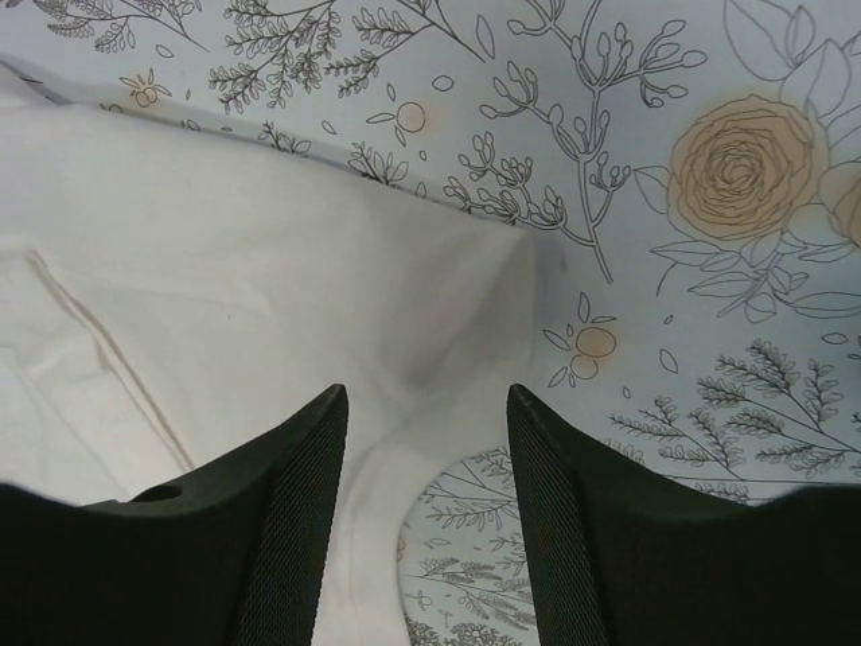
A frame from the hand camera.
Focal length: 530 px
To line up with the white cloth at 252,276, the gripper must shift left.
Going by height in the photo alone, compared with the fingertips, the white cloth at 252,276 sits higher.
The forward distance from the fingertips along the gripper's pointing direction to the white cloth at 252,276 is 6 centimetres.
